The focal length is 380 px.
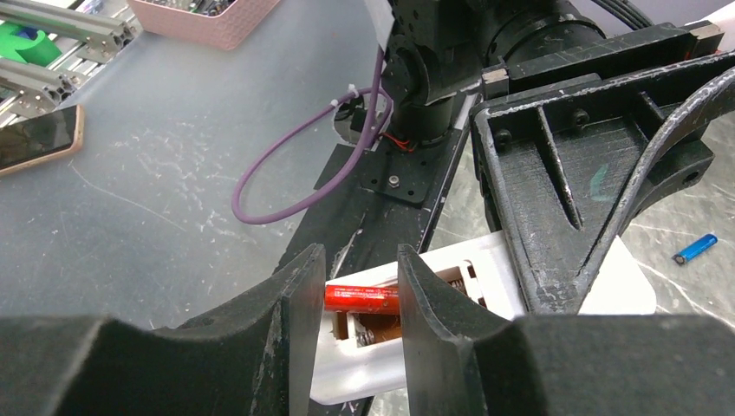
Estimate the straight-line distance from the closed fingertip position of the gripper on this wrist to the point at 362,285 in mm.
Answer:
14

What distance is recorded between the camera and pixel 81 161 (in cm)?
43.7

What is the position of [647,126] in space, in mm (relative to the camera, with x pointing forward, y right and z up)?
(141, 103, 30)

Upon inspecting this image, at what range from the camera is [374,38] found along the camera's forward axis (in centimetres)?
52.4

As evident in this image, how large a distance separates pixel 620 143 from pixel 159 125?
486 mm

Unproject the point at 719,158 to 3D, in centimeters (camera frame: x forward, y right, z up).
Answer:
(39.9, 37.1, 5.2)

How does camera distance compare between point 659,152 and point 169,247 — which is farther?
point 169,247

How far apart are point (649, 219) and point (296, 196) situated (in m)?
0.352

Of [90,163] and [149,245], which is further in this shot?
[90,163]

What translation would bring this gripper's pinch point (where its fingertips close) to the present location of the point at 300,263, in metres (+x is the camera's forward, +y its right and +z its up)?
(-0.029, -0.018, 0.000)

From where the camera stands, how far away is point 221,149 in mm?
434

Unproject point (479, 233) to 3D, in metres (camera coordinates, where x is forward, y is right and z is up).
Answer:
(0.366, 0.102, -0.027)

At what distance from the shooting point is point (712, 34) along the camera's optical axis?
0.140 metres

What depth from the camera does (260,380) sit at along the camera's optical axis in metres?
0.067

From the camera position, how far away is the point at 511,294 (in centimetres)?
13.4

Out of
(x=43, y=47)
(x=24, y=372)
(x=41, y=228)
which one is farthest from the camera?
(x=43, y=47)

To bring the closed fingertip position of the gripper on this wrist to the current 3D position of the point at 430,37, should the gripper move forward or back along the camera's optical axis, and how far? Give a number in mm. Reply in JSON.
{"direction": "forward", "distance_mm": 113}

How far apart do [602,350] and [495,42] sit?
20.9cm

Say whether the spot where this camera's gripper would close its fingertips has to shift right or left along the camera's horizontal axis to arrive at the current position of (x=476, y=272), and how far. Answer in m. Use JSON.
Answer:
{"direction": "right", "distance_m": 0.044}

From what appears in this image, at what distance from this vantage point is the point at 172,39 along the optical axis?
554 mm

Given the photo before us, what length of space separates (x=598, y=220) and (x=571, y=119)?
0.043 m

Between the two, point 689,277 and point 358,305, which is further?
point 689,277

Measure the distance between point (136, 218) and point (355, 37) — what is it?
1.188ft

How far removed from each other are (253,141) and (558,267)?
0.383 meters

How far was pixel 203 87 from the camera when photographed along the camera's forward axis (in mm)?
493

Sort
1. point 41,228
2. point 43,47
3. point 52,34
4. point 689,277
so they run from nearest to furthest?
point 689,277 → point 41,228 → point 43,47 → point 52,34

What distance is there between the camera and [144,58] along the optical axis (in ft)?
1.754
